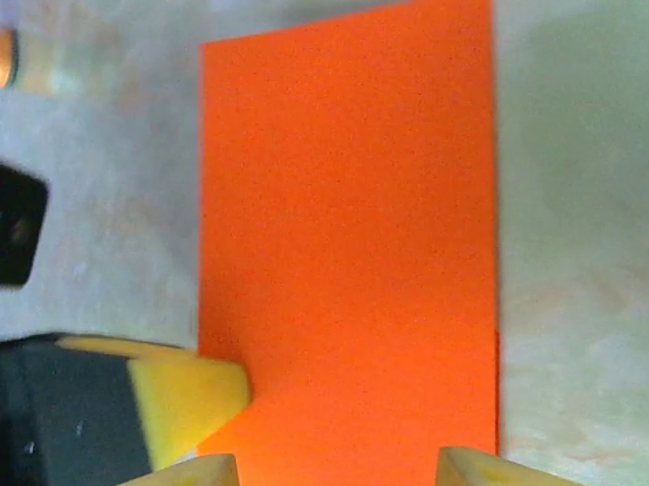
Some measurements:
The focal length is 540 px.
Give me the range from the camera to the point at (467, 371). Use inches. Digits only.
6.0

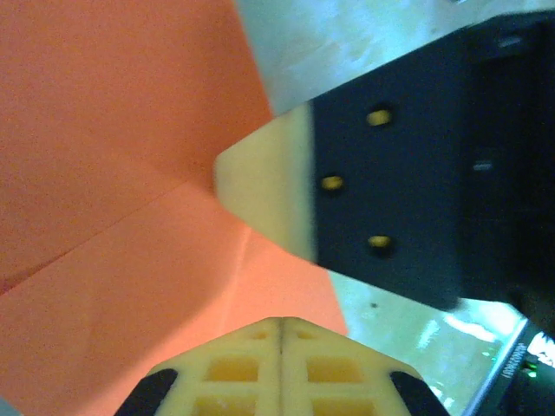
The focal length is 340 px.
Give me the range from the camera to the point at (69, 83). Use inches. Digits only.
3.1

